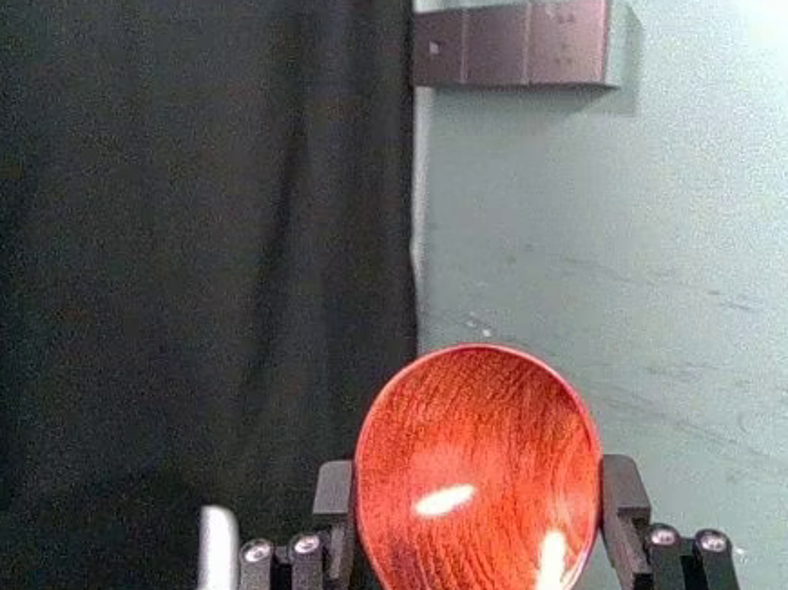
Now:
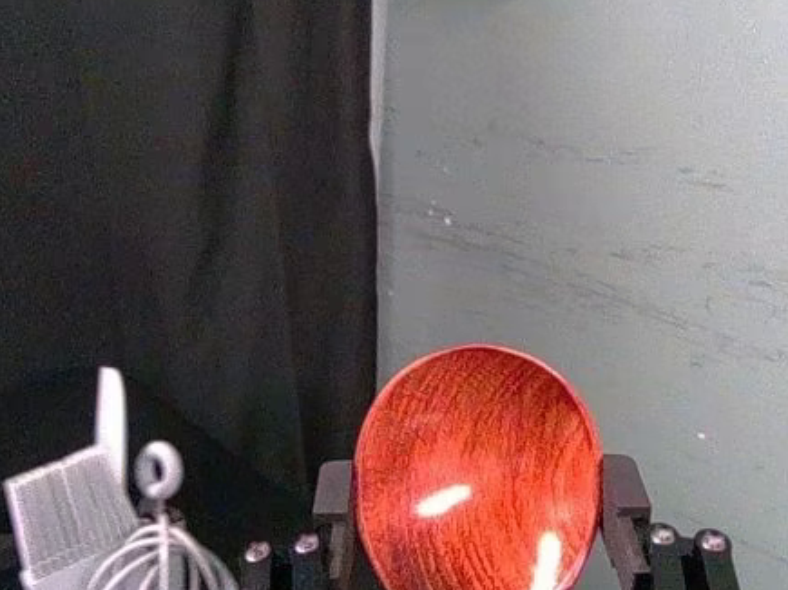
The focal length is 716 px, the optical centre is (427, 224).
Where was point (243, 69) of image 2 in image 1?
[297, 190]
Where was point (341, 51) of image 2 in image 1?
[387, 172]
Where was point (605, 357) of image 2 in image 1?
[642, 469]
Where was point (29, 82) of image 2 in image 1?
[108, 207]
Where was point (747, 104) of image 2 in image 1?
[769, 233]
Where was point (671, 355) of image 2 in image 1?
[706, 469]
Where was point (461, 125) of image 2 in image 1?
[499, 242]
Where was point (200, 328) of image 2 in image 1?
[248, 432]
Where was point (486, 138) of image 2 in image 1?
[523, 254]
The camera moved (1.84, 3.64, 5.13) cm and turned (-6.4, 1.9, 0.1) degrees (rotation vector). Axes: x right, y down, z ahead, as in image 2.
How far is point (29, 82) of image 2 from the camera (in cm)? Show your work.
In image 1: (108, 207)
Lens distortion: small
Corrected for the turn = (108, 207) rotated by (6.4, -1.9, -0.1) degrees = (76, 126)
Parallax in x = 76 − 29 = 47 px
Pixels from centre = 76 − 427 = -351 px
Depth = (focal length × move right − pixels from centre × move ahead) ÷ parallax = (716 × 1.84 − (-351) × 5.13) ÷ 47 = (1317.44 − (-1800.63)) ÷ 47 = 3118.07 ÷ 47 = 66.3 cm
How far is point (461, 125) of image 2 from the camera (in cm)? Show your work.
In image 1: (499, 242)
Lens distortion: small
Corrected for the turn = (499, 242) rotated by (6.4, -1.9, -0.1) degrees = (475, 162)
Parallax in y = 162 − 125 = 37 px
Pixels from centre = 162 − 224 = -62 px
Depth = (focal length × move down − pixels from centre × move ahead) ÷ parallax = (716 × 3.64 − (-62) × 5.13) ÷ 37 = (2606.24 − (-318.06)) ÷ 37 = 2924.3 ÷ 37 = 79.0 cm
